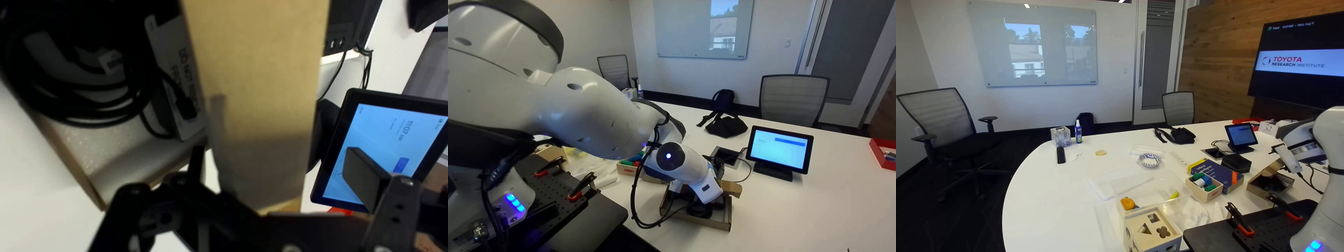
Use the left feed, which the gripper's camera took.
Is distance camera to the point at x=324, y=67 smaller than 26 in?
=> yes
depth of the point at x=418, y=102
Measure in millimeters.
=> The point at x=418, y=102 sits about 393 mm away.
